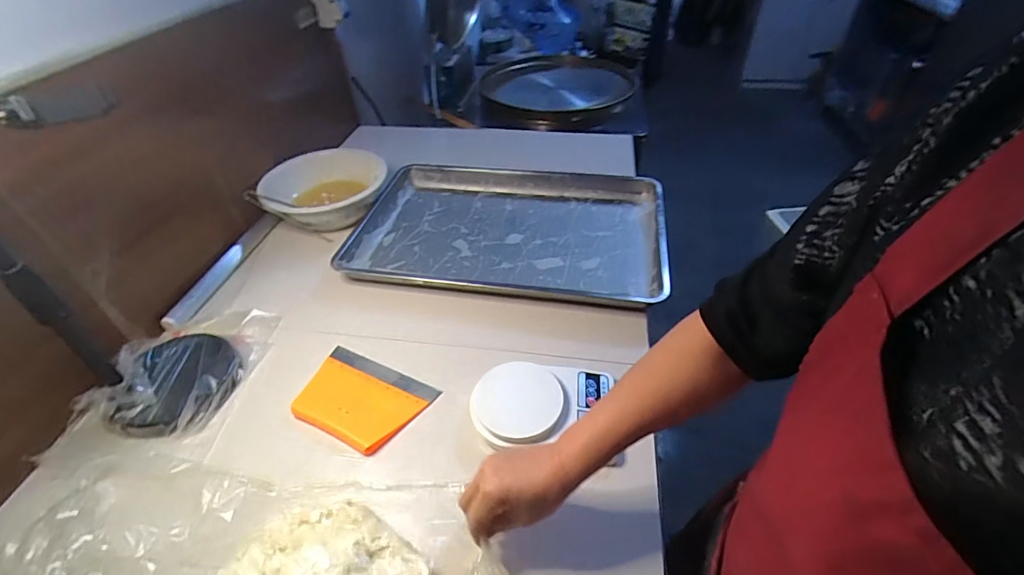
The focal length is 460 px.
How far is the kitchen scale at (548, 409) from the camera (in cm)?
63.0
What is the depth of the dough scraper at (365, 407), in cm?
66.5
